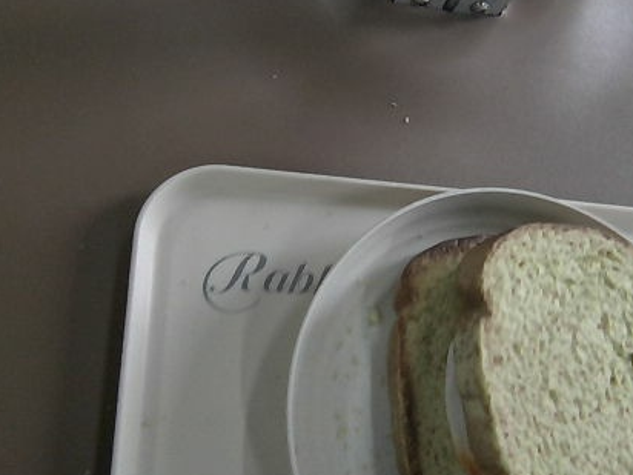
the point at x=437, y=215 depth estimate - 33.0 cm
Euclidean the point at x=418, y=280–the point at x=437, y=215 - 3.6 cm
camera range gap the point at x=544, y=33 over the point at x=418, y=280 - 7.0 cm
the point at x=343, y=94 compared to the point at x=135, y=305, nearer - The point at x=135, y=305
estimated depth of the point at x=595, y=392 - 28.9 cm
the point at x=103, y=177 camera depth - 30.7 cm
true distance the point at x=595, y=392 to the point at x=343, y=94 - 17.4 cm
